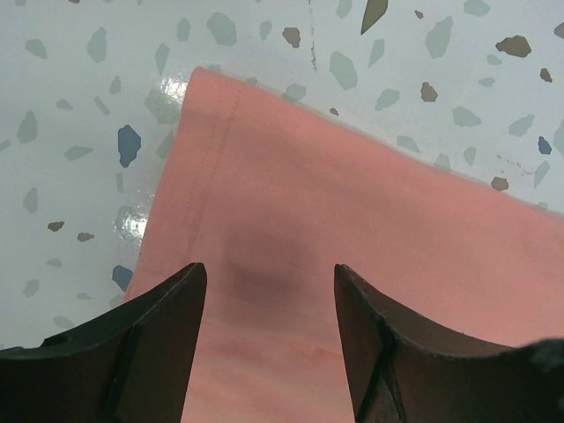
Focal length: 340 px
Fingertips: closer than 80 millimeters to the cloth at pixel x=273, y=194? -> Yes.
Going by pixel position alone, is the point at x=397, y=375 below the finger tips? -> Yes.
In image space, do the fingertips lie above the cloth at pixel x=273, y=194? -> No.
